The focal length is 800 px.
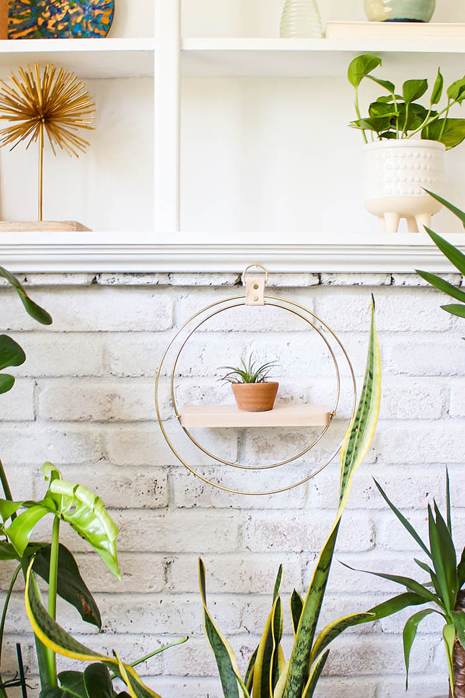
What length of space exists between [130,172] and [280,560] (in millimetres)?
634

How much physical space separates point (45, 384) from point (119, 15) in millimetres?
587

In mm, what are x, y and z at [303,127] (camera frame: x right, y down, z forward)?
(111, -343, 1260)

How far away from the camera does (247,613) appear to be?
1.14 metres

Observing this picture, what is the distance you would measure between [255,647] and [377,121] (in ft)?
2.53

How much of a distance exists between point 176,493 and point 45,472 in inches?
10.4

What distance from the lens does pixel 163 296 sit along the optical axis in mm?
1130

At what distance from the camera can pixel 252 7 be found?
1255mm

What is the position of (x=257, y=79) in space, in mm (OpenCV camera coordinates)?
(39, -417, 1259)

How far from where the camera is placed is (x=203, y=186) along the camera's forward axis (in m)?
1.25

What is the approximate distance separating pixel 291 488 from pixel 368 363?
1.20 ft

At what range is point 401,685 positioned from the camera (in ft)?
3.78

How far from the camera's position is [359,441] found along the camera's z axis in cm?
80

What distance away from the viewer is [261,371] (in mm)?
1121

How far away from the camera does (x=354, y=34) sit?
3.67 ft

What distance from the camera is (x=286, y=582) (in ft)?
3.74

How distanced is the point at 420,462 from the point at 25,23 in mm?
884

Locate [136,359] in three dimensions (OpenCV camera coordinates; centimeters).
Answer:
(-14, 1, 114)
